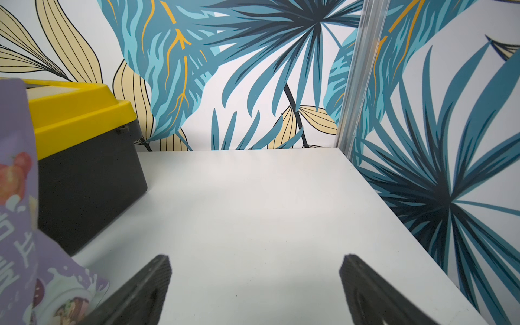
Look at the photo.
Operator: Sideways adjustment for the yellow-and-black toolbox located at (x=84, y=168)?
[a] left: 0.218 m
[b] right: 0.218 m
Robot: [a] left: 0.218 m
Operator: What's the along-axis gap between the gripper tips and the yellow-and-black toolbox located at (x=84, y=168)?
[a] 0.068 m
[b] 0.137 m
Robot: [b] 0.137 m
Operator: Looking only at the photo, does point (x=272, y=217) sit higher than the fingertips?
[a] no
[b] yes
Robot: [b] yes
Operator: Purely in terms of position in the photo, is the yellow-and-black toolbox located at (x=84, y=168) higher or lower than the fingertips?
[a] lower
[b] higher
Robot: [b] higher
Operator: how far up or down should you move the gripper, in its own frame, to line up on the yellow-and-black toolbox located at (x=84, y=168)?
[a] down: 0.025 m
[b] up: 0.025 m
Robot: [a] down: 0.025 m
